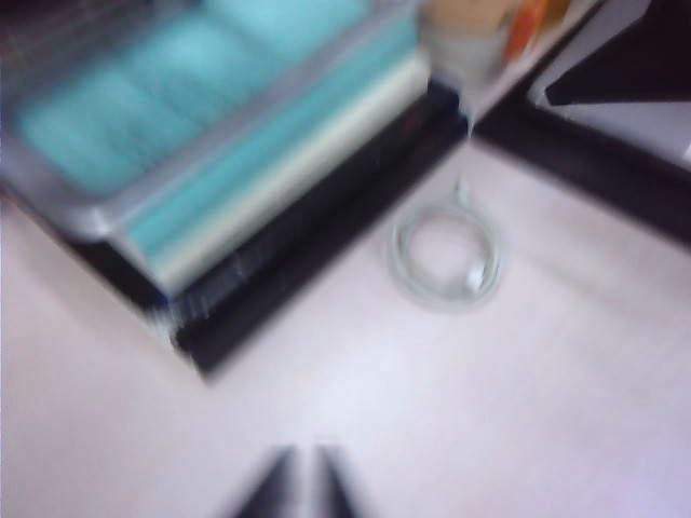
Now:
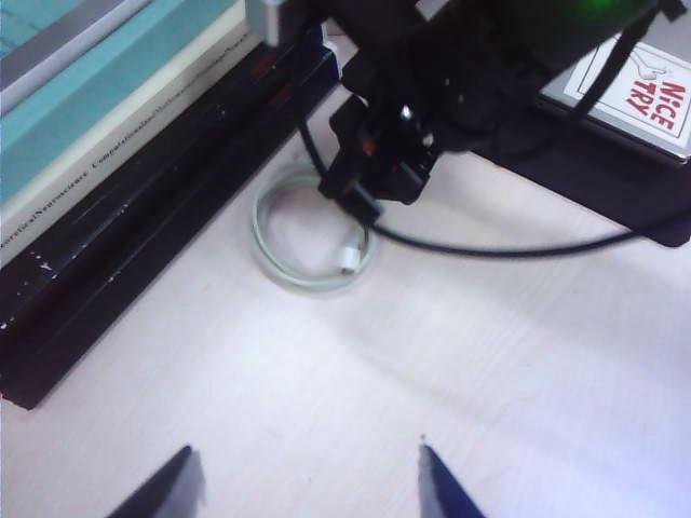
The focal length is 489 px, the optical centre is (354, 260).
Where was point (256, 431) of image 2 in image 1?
[394, 426]
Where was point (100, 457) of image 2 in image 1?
[265, 429]
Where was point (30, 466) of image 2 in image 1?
[208, 429]
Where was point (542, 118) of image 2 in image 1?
[667, 175]
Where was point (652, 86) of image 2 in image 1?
out of view
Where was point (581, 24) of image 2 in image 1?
moved
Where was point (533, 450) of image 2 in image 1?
[656, 481]
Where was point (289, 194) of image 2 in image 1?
[427, 227]
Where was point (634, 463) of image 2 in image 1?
out of view
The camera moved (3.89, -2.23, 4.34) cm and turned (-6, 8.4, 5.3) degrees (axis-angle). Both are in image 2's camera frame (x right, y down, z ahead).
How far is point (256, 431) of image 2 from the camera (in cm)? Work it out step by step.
In image 1: (394, 426)
Lens distortion: small
With the camera's turn undone = (394, 426) rotated by (6, -8.4, -5.3) degrees = (334, 369)
Shift in x = 334 - 256 = 78 px
Pixels from centre = 334 - 354 = -20 px
Depth = (focal length · move right - pixels from centre · move ahead) / shift = (489 · 3.89 - (-20) · 4.34) / 78 = (1902.21 - (-86.8)) / 78 = 1989.01 / 78 = 25.5 cm
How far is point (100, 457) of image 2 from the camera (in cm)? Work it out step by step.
In image 1: (265, 429)
Lens distortion: small
With the camera's turn undone = (265, 429) rotated by (6, -8.4, -5.3) degrees = (206, 389)
Shift in x = 206 - 100 = 106 px
Pixels from centre = 206 - 354 = -148 px
Depth = (focal length · move right - pixels from centre · move ahead) / shift = (489 · 3.89 - (-148) · 4.34) / 106 = (1902.21 - (-642.32)) / 106 = 2544.53 / 106 = 24.0 cm
